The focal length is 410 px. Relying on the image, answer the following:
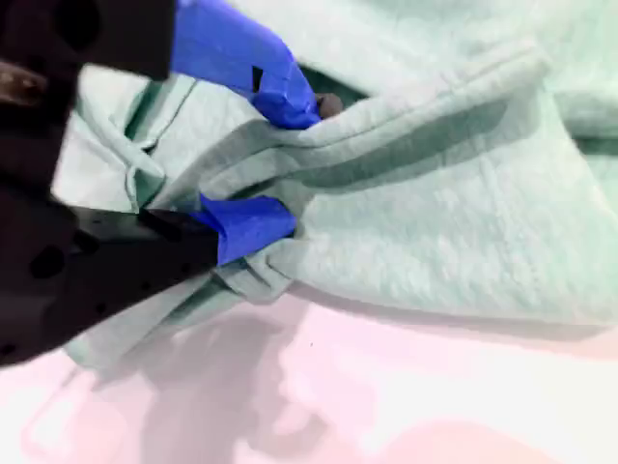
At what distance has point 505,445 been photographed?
113 millimetres

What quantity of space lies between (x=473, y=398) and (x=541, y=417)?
1.7cm

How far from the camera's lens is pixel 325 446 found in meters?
0.132

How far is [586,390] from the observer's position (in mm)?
110

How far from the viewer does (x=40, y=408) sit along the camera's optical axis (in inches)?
7.35

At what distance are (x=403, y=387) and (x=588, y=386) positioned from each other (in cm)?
4.9

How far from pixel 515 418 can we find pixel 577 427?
1.4 centimetres

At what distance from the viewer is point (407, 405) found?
12.6 centimetres

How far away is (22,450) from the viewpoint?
0.182m

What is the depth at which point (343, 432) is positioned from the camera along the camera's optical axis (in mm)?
131

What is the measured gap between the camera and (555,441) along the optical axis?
10.9 cm

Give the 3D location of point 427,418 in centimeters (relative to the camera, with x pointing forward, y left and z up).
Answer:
(12.2, -2.8, -6.2)

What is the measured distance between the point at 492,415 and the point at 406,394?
0.079 feet

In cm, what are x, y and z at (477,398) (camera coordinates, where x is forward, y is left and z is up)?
(11.8, -4.1, -5.4)

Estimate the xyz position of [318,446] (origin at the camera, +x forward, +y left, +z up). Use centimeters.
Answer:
(13.3, 0.4, -7.7)

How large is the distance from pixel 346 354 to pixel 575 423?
0.211ft

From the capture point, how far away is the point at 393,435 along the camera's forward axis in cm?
12.5
